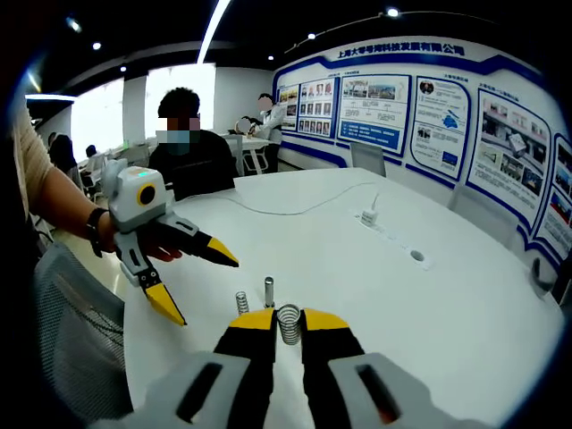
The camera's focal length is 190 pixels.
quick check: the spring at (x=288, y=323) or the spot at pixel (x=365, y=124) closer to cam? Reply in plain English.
The spring at (x=288, y=323) is the nearer one.
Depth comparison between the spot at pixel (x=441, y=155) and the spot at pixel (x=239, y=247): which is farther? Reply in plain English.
Looks like the spot at pixel (x=441, y=155).
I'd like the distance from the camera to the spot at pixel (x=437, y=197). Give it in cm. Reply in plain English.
Its depth is about 160.8 centimeters.
